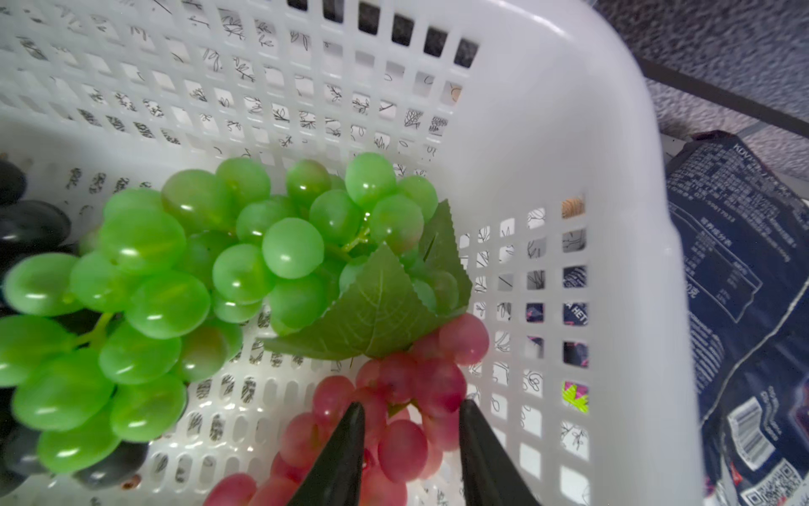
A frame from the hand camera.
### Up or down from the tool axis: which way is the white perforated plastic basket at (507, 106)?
Up

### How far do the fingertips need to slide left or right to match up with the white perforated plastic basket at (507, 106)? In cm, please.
Right: 3.6 cm

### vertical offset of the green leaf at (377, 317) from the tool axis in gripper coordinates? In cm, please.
Up: 3.1 cm

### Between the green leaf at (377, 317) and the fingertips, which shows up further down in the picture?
The fingertips

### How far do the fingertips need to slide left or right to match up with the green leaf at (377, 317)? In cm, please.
Left: 1.0 cm

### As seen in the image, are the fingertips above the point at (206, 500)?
Yes

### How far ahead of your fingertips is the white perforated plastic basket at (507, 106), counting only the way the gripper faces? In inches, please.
2.1 in

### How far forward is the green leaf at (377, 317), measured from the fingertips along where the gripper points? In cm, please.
1.0 cm

